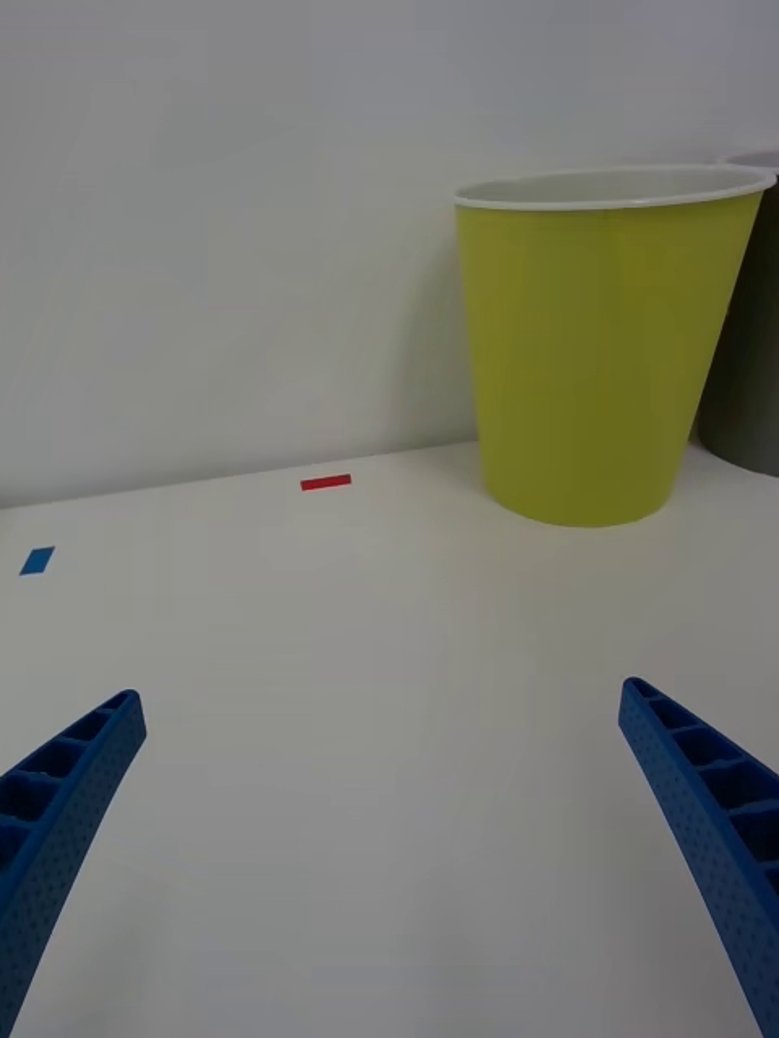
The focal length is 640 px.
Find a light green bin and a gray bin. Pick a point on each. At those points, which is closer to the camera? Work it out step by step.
Light green bin: pixel (591, 365), depth ≈ 41.1 cm
Gray bin: pixel (744, 390), depth ≈ 52.0 cm
Compare the depths: 41.1 < 52.0
Answer: light green bin
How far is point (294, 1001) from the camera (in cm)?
23.6
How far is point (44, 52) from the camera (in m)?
0.433
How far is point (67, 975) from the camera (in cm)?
25.0
